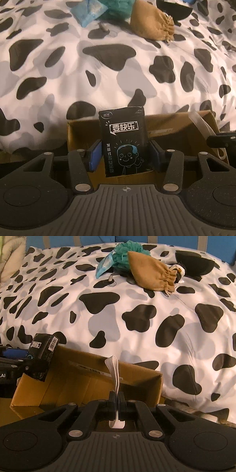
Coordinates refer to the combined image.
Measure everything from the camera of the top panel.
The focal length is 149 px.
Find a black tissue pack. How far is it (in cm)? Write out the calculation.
Position in the image: (125, 141)
Edge pixels: (120, 108), (129, 174)
Span in pixels = √((129 − 120)² + (174 − 108)²) = 67 px
Physical span ≈ 6.6 cm
Distance = focal length × physical span / span in pixels = 149 × 6.6 / 67 = 14.7 cm
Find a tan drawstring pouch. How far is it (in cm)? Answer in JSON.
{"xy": [150, 21], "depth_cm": 31.6}
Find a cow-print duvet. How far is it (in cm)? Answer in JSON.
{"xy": [107, 72], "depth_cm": 26.5}
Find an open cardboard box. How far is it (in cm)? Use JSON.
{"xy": [177, 133], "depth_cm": 31.2}
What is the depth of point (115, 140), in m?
0.14
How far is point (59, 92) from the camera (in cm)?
22.7
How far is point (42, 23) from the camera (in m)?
0.29
